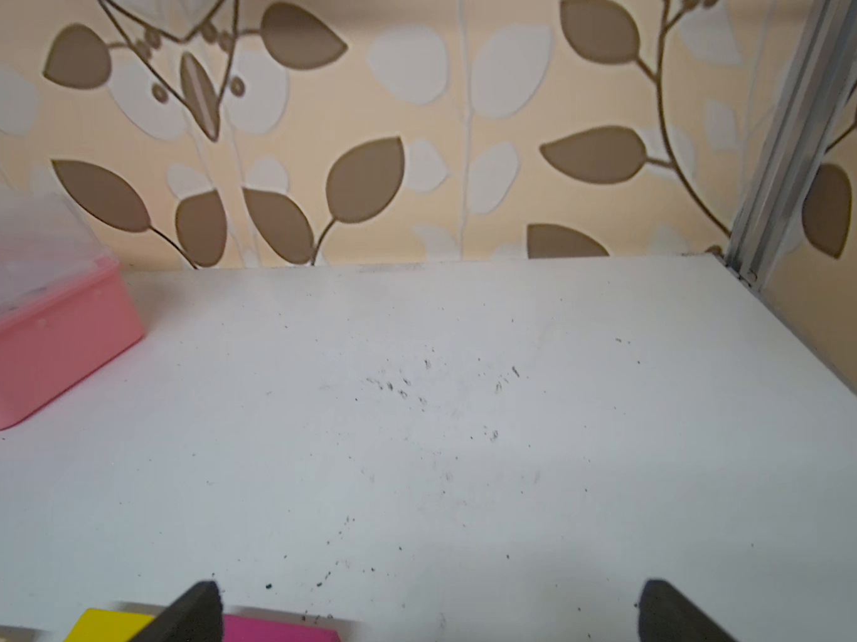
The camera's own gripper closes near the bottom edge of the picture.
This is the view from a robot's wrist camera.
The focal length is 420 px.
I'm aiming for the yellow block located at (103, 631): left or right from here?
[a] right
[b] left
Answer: [b] left
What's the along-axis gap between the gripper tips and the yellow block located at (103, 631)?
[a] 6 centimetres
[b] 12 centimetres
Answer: [a] 6 centimetres
